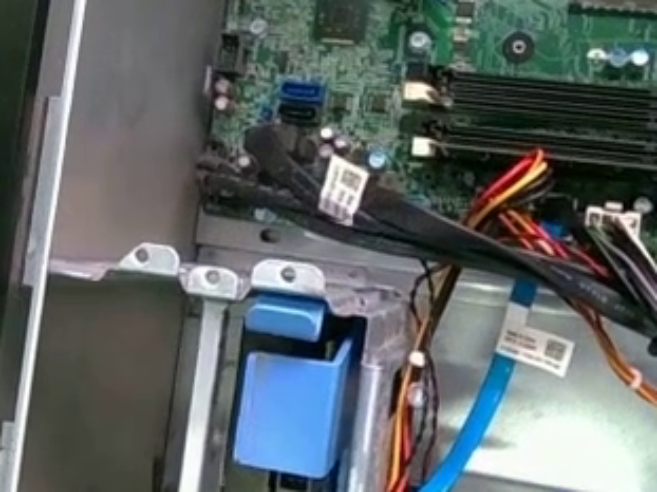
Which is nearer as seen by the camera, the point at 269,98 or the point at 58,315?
the point at 58,315

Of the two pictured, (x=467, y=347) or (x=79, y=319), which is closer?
(x=79, y=319)

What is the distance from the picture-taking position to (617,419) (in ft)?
1.075

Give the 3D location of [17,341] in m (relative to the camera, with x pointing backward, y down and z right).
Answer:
(-0.195, 0.022, -0.072)

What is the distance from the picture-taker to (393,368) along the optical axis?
242 mm

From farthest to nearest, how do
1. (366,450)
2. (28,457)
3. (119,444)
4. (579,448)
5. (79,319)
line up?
(579,448)
(119,444)
(79,319)
(28,457)
(366,450)

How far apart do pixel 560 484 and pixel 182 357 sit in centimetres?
16.0

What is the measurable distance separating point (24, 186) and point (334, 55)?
17.2 cm

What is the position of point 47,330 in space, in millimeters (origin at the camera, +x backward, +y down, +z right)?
(-245, 25, -82)

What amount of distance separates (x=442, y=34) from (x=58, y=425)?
0.659 ft

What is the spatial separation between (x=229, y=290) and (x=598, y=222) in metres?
0.151

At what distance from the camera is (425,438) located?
0.319 meters

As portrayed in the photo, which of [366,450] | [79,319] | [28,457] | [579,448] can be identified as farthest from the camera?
[579,448]

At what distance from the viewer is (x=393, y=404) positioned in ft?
0.883

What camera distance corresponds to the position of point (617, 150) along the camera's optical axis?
30.7 centimetres

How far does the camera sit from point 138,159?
286 millimetres

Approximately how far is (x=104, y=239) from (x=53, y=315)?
0.032 m

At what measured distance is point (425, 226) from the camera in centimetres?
25.5

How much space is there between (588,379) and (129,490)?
181mm

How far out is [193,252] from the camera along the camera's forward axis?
349 mm

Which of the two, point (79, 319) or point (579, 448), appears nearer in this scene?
point (79, 319)

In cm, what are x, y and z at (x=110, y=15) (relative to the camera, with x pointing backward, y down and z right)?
(-25.1, -7.0, -6.6)

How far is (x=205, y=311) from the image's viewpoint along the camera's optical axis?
199 mm
